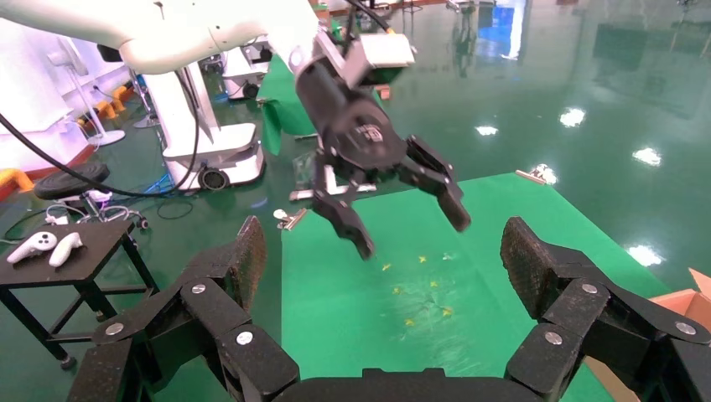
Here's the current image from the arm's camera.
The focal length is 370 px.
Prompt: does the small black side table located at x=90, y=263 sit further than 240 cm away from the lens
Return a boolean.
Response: False

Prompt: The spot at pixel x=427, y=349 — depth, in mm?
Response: Roughly 509 mm.

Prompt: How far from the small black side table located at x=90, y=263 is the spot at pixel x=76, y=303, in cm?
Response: Roughly 42 cm.

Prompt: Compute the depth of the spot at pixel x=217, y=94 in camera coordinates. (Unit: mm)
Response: Roughly 4331 mm.

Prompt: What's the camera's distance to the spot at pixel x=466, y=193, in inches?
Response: Roughly 33 in.

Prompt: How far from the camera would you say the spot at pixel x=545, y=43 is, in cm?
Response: Roughly 316 cm.

